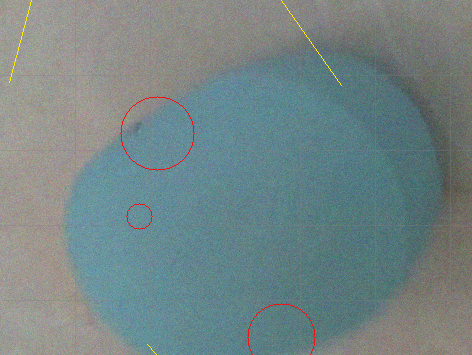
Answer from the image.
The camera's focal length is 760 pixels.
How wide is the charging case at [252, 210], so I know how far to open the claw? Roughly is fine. Maybe 38 mm.
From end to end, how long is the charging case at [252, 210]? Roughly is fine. Around 59 mm, longest side.
